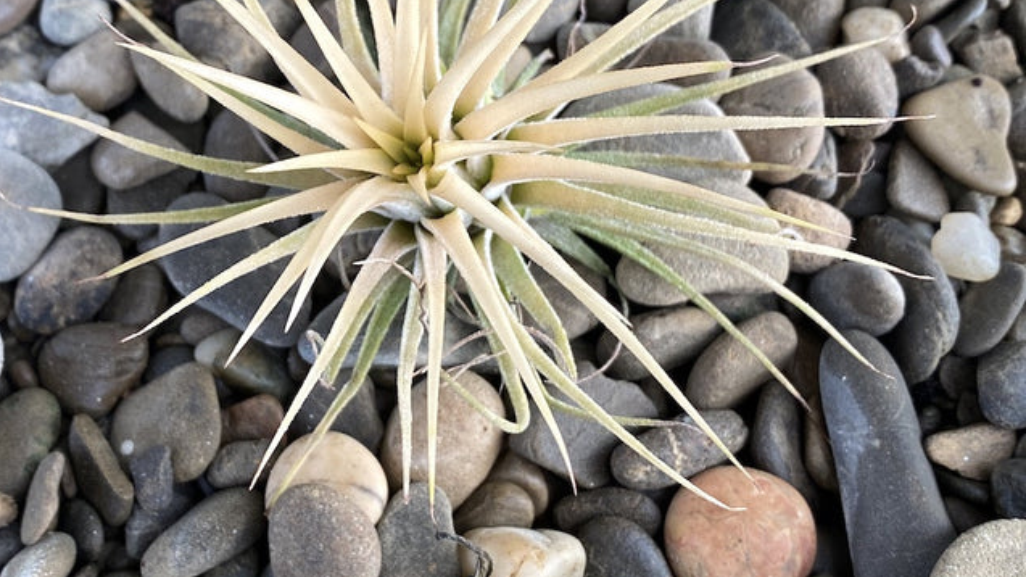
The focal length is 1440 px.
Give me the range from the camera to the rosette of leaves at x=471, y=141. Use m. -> 0.189 m
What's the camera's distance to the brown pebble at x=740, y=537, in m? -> 0.216 m
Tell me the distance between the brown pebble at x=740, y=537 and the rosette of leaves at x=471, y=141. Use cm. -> 7.7 cm
